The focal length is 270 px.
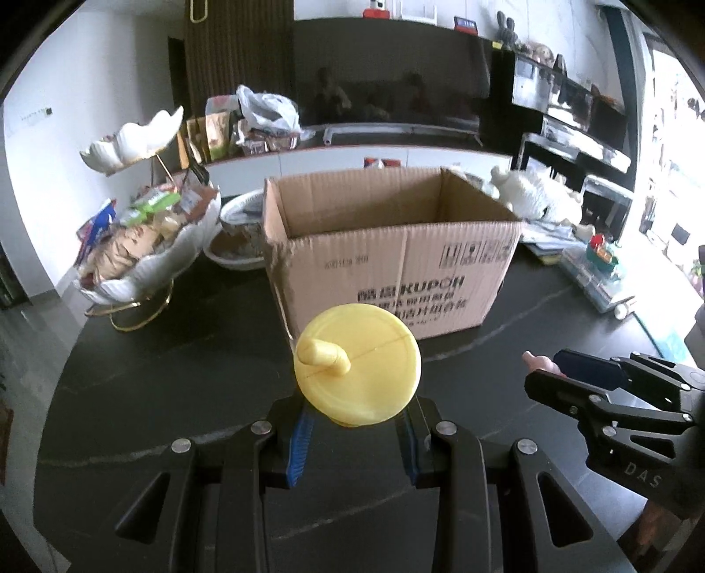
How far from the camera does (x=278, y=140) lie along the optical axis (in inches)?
43.59

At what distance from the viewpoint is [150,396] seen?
24.3 cm

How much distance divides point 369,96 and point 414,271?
1517 millimetres

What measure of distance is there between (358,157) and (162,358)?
49.42 inches

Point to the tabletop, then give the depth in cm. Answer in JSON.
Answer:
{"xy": [154, 375], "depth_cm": 26.5}

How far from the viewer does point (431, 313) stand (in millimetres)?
270

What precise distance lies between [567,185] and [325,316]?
6.644 ft

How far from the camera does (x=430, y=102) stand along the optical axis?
4.050ft

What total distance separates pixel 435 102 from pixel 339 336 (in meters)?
1.75

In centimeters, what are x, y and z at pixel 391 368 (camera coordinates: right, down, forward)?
(1.2, 2.0, 8.5)

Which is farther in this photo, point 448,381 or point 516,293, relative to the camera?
point 516,293

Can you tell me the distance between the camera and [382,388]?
0.08m

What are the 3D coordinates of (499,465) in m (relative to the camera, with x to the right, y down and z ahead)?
(0.044, 0.048, 0.063)

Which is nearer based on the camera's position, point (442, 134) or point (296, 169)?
point (296, 169)

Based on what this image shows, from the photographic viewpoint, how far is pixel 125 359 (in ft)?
0.91

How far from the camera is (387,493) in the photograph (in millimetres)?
189

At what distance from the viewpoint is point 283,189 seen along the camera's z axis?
0.28 metres

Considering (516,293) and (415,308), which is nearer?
(415,308)
